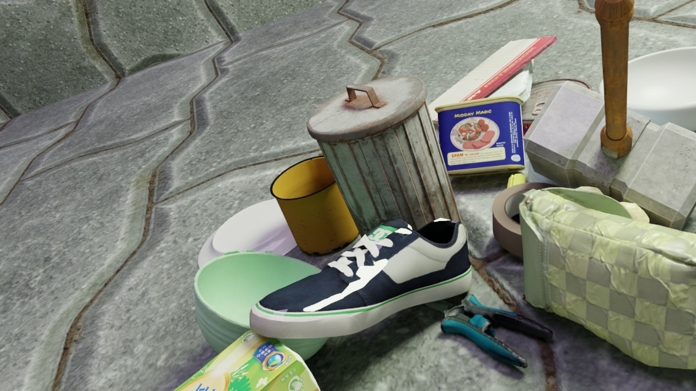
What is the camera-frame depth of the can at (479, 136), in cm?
74.9
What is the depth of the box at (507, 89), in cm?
88.5
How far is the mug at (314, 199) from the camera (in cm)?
75.2
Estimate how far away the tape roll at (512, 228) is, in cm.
60.5
